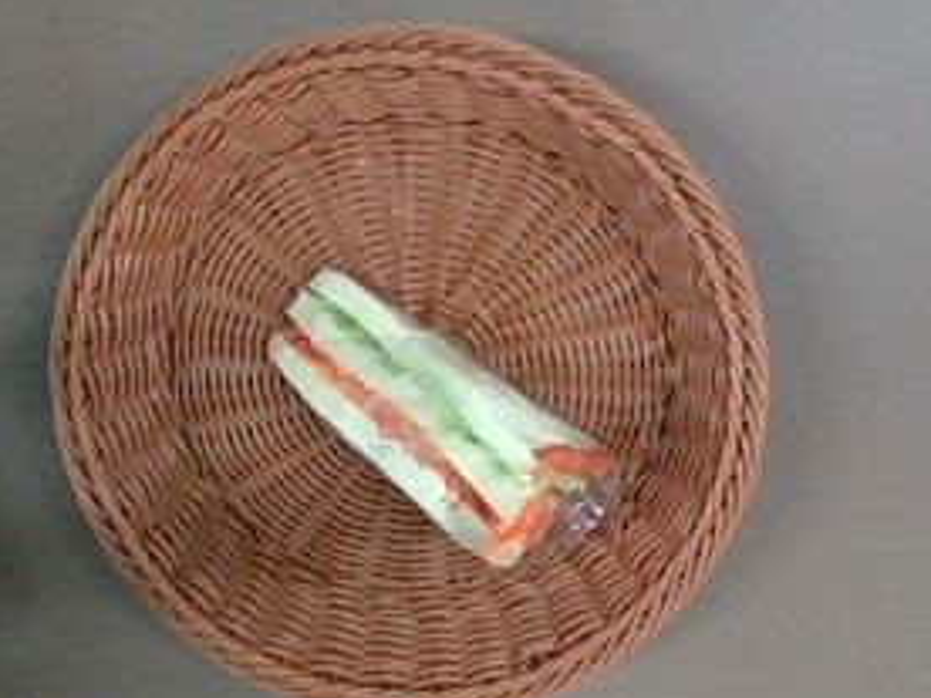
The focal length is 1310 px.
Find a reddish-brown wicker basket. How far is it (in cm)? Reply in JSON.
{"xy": [450, 163], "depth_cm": 55.4}
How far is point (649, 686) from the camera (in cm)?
62.5
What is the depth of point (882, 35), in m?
0.561
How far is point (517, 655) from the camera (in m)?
0.574
